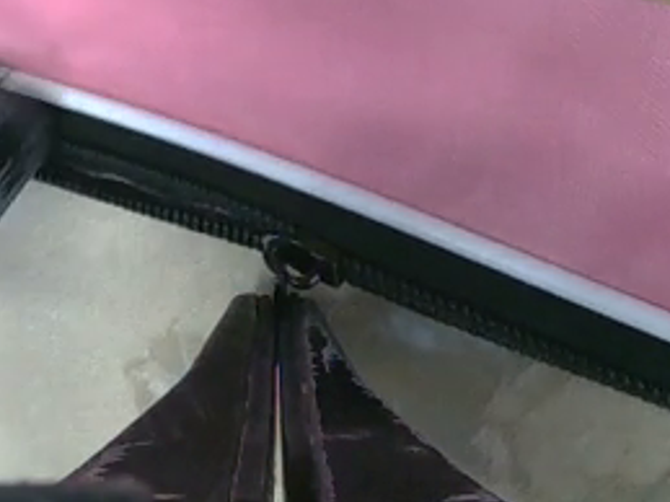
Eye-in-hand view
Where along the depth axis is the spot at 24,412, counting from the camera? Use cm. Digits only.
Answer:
18.5
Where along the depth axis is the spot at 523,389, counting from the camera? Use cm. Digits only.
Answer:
14.2
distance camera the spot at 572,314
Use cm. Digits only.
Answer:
12.5
